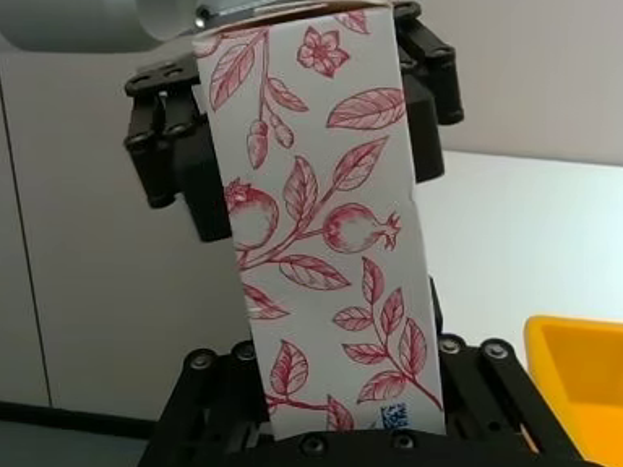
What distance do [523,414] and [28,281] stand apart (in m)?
1.121

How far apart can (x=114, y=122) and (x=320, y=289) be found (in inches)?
34.92

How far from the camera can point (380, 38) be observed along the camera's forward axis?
0.127m

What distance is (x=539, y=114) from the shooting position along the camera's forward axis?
86.3 cm

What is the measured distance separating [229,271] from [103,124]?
30.4 centimetres

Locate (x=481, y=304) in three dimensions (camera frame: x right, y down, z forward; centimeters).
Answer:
(15.3, 6.3, 57.2)

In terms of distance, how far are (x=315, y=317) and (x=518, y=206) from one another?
0.663 m

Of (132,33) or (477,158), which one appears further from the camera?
(477,158)

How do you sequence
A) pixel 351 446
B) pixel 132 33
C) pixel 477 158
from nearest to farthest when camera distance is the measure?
1. pixel 351 446
2. pixel 132 33
3. pixel 477 158

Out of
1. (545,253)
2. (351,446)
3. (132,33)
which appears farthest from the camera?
(545,253)

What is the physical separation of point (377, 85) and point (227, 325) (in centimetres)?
100.9

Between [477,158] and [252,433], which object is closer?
[252,433]

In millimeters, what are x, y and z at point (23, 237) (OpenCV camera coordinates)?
(-483, 6, 1075)

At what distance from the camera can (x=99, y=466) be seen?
1.183m

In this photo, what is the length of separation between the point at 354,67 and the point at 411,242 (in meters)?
0.038

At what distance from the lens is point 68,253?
1079 millimetres

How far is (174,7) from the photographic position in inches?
17.00

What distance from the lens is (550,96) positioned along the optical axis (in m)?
0.850

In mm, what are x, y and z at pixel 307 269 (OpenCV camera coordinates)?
(-1, 8, 136)

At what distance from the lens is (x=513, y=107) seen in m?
0.865

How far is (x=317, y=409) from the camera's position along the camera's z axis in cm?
13.9

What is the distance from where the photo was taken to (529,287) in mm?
596

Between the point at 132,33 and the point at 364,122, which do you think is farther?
the point at 132,33
